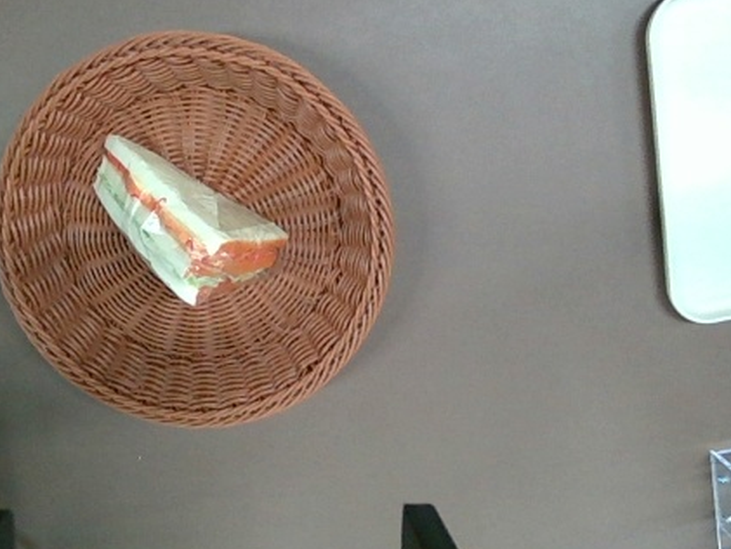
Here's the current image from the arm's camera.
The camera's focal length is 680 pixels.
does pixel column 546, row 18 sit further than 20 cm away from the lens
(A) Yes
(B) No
A
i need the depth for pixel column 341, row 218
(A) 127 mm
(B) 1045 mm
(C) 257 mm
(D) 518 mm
D
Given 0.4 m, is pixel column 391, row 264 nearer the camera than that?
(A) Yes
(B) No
B
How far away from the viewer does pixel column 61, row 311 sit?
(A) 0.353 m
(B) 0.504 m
B
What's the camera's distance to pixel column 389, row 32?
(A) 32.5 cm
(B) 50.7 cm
B
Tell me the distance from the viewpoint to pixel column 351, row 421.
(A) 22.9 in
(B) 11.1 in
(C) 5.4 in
A
